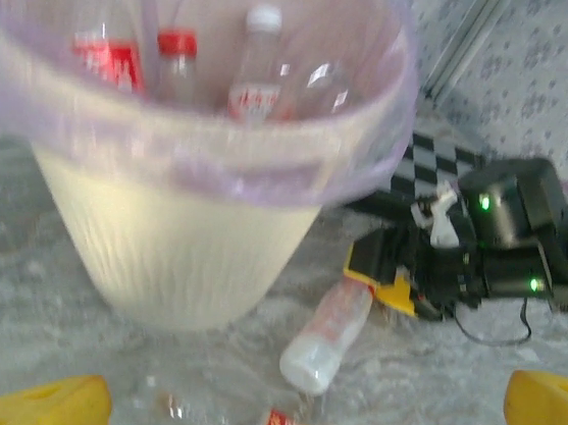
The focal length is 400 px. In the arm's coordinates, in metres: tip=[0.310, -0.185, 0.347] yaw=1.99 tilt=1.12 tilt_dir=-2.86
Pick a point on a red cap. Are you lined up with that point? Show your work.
Red cap: at (175, 41)
Spot straight below the gripper: below the picture
Gap right in the picture ≈ -0.083 m
Gap up in the picture ≈ 0.285 m
Picture right, in the arm's axes = (cos(yaw), sin(yaw)) = (cos(1.99), sin(1.99)) = (-0.407, 0.913)
Picture up, in the arm's axes = (-sin(yaw), cos(yaw)) = (-0.913, -0.407)
Move = gap right * picture right + gap up * picture up = -0.083 * (-0.407, 0.913) + 0.285 * (-0.913, -0.407) = (-0.226, -0.192) m
New position = tip + move = (0.310, -0.185) + (-0.226, -0.192) = (0.084, -0.377) m
Length of the move = sqrt((-0.226)^2 + (-0.192)^2) = 0.297 m
Lined up (within 0.02 m)? 0.297 >= 0.02, so no
